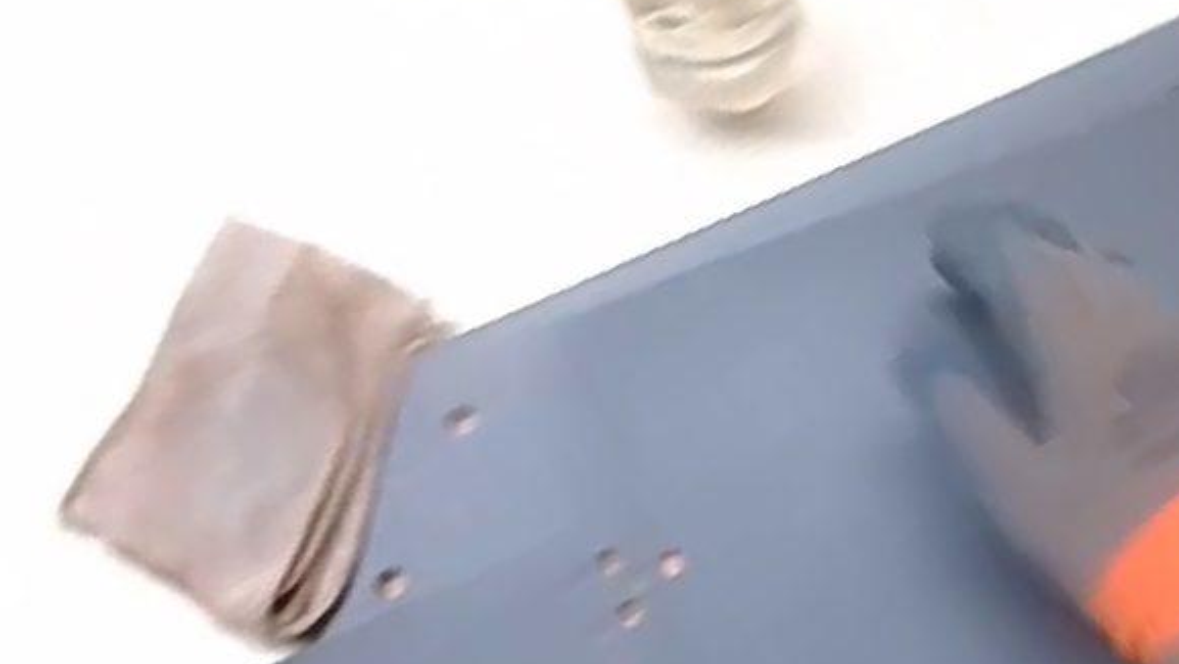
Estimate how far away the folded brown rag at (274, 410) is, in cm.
57.7
